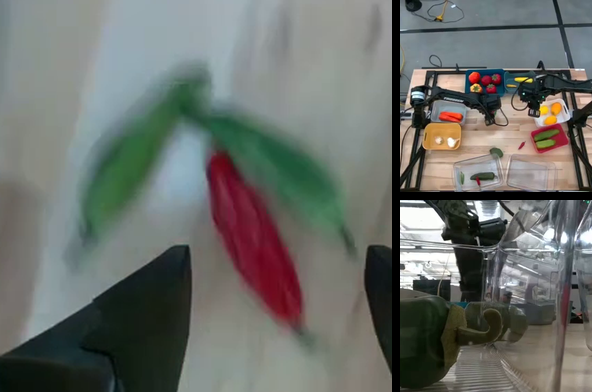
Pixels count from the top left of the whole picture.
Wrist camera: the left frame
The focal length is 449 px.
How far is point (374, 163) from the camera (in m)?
0.13
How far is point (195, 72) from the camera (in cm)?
13.3
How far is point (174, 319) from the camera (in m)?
0.09
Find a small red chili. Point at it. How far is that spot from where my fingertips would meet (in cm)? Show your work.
Where the fingertips would meet: at (279, 269), depth ≈ 11.0 cm
Small red chili: at (254, 237), depth ≈ 12.5 cm
Forward = object depth - fingertip depth = 12.5 - 11.0 = 1.5 cm
Right of the fingertips ≈ -0.5 cm
Down from the fingertips ≈ -0.6 cm
Distance = sqrt(forward^2 + right^2 + down^2) = sqrt(1.5^2 + (-0.5)^2 + (-0.6)^2) = 1.7 cm
